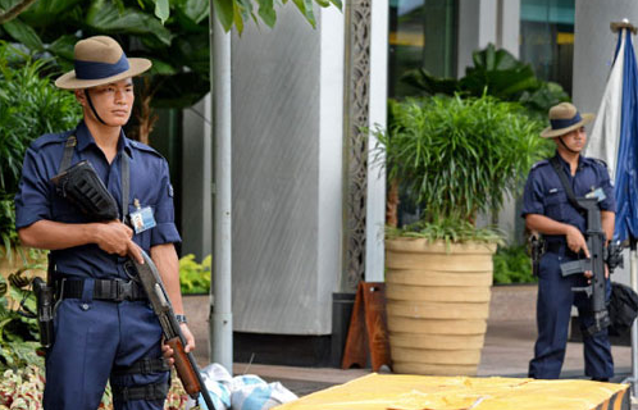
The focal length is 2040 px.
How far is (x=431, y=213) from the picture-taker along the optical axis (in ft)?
53.6

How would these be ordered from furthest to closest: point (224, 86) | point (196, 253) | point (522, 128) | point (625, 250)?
point (196, 253), point (625, 250), point (522, 128), point (224, 86)

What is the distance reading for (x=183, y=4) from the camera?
2151cm

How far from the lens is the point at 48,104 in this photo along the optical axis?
45.5 ft

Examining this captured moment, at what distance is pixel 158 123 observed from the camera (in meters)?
25.3

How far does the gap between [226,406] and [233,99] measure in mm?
5928

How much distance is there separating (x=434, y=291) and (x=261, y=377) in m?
1.52

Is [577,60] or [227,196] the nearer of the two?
[227,196]

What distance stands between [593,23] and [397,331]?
19.1 feet

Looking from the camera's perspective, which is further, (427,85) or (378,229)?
(427,85)

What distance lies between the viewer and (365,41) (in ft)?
56.3

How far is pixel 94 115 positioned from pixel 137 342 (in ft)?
2.82

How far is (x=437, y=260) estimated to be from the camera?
15.9m

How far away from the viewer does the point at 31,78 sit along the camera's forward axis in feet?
46.4

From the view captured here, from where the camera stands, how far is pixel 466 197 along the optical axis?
15.9m

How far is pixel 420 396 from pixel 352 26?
10250 millimetres

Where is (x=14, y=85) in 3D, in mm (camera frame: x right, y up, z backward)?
(-2091, 823, -14026)

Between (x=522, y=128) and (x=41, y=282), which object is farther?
(x=522, y=128)

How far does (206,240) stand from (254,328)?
8.12 metres

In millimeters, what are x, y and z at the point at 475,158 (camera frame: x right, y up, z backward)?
(1220, 363, -15863)

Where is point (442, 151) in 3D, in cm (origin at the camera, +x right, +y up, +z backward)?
(96, 41, -1592)

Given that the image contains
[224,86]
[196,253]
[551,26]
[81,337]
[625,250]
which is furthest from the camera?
[551,26]

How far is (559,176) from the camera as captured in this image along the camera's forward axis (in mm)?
14006
